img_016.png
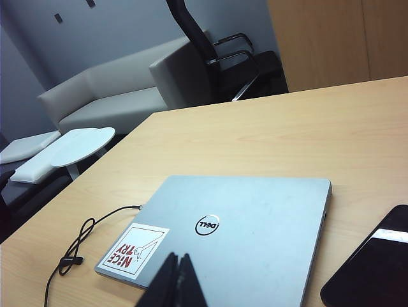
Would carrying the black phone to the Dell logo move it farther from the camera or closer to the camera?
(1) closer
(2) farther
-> 2
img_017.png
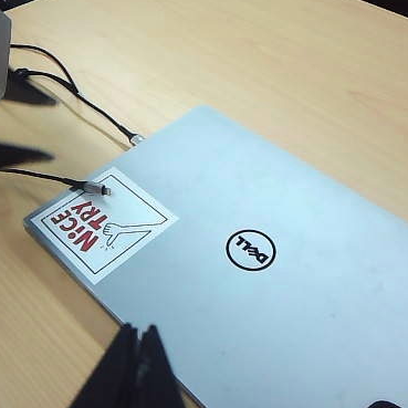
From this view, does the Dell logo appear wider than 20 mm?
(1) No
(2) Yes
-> 2
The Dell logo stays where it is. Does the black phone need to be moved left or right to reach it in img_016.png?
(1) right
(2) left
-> 2
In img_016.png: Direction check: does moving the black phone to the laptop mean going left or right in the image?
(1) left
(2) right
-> 1
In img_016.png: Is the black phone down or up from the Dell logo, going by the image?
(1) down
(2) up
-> 1
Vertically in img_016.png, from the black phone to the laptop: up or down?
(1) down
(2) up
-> 2
